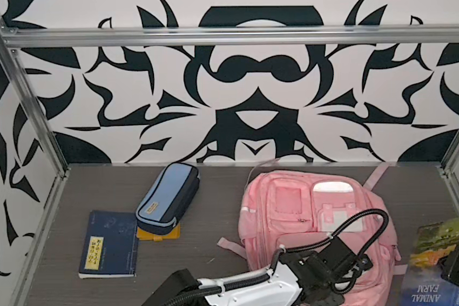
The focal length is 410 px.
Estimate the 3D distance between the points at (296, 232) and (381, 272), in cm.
21.9
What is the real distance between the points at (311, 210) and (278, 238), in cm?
12.8
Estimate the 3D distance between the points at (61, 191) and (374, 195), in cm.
90.7
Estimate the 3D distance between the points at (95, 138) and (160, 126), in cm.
19.8
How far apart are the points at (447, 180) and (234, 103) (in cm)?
70.1
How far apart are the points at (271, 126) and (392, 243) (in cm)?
46.6
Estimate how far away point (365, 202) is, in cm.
109.1
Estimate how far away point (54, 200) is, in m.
1.224
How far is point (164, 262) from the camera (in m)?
1.043
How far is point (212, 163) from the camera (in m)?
1.296
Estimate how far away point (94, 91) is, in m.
1.090
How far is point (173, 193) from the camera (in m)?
1.106
